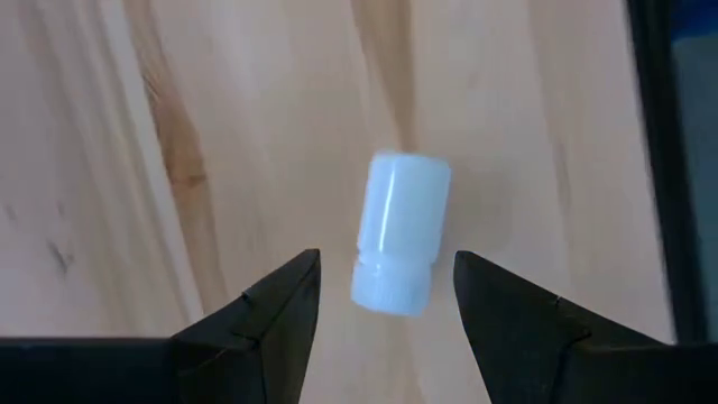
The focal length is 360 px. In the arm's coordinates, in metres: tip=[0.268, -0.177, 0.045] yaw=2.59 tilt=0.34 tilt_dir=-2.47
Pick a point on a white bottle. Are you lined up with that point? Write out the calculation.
White bottle: pixel (399, 233)
Where the gripper would land: (385, 259)
Error right in the picture ≈ 0.005 m
Error up in the picture ≈ 0.009 m
Picture right, in the arm's axes = (cos(yaw), sin(yaw)) = (cos(2.59), sin(2.59)) = (-0.852, 0.524)
Picture up, in the arm's axes = (-sin(yaw), cos(yaw)) = (-0.524, -0.852)
Move = error right × picture right + error up × picture up = 0.005 × (-0.852, 0.524) + 0.009 × (-0.524, -0.852) = (-0.009, -0.005) m
Target = tip + move = (0.268, -0.177) + (-0.009, -0.005) = (0.259, -0.182) m
Length of the move = √((-0.009)² + (-0.005)²) = 0.010 m
Lined up (within 0.02 m)? 0.010 < 0.02, so yes
